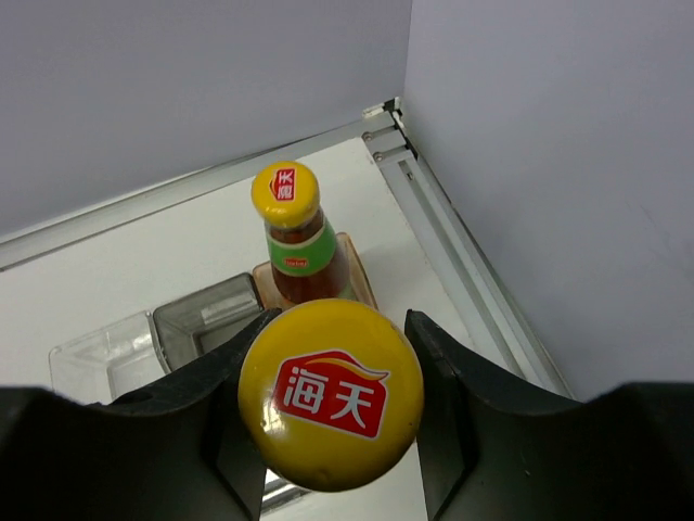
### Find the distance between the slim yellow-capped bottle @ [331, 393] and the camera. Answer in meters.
0.080

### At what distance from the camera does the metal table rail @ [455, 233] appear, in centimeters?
42.2

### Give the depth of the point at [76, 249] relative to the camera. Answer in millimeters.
418

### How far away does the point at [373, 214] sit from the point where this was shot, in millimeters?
417

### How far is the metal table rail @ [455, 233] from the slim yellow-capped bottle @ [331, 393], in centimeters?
36.4

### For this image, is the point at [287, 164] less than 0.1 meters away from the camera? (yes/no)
No

